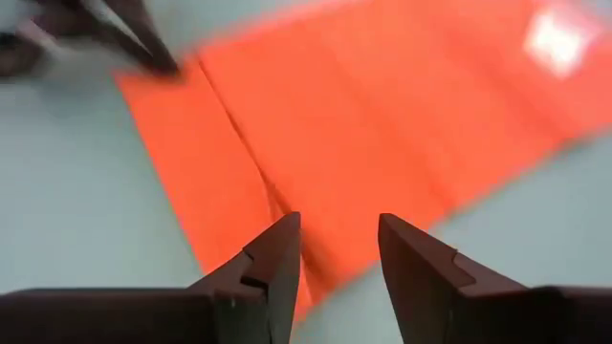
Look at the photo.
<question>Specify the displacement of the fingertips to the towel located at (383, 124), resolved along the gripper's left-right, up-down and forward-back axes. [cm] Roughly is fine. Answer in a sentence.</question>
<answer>To bring the fingertips to the towel located at (383, 124), the gripper must move 5 centimetres right, 1 centimetre up and 15 centimetres forward.</answer>
